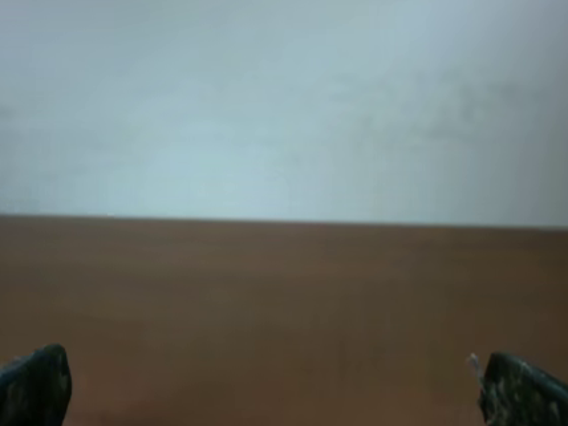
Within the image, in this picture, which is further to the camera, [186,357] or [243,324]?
[243,324]

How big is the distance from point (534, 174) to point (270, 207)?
0.368m

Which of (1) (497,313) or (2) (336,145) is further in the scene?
(2) (336,145)

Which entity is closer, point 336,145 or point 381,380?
point 381,380

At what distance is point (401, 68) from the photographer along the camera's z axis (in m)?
0.550

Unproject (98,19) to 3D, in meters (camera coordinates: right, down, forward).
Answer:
(-0.254, -0.265, 0.583)

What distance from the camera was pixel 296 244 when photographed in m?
0.585

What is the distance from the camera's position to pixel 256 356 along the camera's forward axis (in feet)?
1.276

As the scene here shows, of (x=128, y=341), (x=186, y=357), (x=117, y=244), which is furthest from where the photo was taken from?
(x=117, y=244)

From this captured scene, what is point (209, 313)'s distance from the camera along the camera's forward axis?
1.479 ft

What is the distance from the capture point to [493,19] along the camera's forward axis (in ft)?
1.682

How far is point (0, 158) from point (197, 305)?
473mm

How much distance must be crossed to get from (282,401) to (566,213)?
1.594 feet

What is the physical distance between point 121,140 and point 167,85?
0.380ft

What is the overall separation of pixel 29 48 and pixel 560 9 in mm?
699

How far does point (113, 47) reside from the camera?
1.949 ft

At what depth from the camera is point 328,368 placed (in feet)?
1.219

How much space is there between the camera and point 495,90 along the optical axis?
21.39 inches

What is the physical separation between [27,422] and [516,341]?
0.414 metres

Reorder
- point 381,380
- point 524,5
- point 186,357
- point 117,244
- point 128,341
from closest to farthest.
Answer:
1. point 381,380
2. point 186,357
3. point 128,341
4. point 524,5
5. point 117,244

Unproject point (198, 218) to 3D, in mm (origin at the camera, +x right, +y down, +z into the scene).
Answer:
(-135, 8, 680)

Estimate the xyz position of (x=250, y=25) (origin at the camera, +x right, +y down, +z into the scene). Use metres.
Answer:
(-0.044, -0.243, 0.557)

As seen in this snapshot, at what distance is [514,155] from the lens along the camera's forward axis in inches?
22.48
